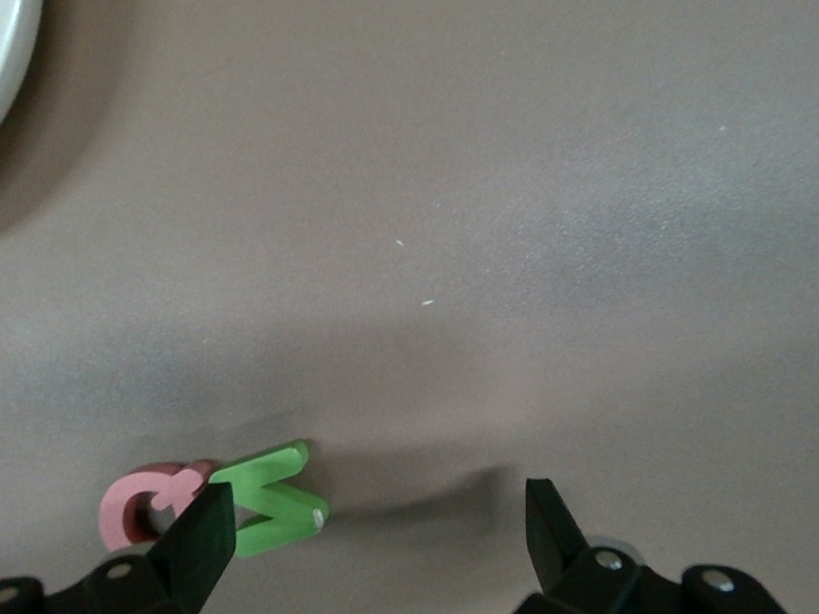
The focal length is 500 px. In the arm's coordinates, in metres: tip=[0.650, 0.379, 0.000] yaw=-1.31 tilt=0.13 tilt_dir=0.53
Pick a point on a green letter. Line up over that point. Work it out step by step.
Green letter: pixel (271, 496)
Where the gripper would land: (380, 486)
Error right in the image ≈ -0.034 m
Error up in the image ≈ -0.001 m
Image right, in the arm's axes = (cos(yaw), sin(yaw)) = (cos(-1.31), sin(-1.31)) = (0.258, -0.966)
Image up, in the arm's axes = (-sin(yaw), cos(yaw)) = (0.966, 0.258)
Move = error right × image right + error up × image up = -0.034 × (0.258, -0.966) + (-0.001) × (0.966, 0.258) = (-0.010, 0.033) m
Goal = tip + move = (0.650, 0.379) + (-0.010, 0.033) = (0.640, 0.412) m
Length of the move = √((-0.010)² + 0.033²) = 0.034 m
Lined up before the move (within 0.02 m)? 0.034 ≥ 0.02, so no
